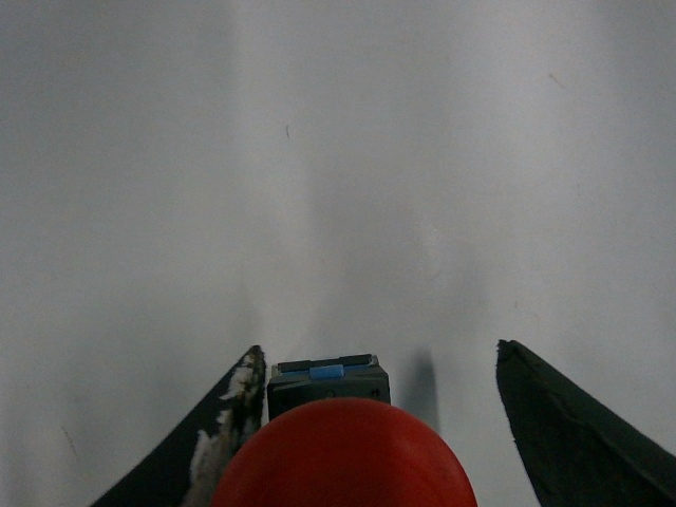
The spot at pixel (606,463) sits 3 in from the camera.
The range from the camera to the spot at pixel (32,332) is 5 in.
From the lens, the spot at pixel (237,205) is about 5 in away.
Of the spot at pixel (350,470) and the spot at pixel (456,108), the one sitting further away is the spot at pixel (456,108).
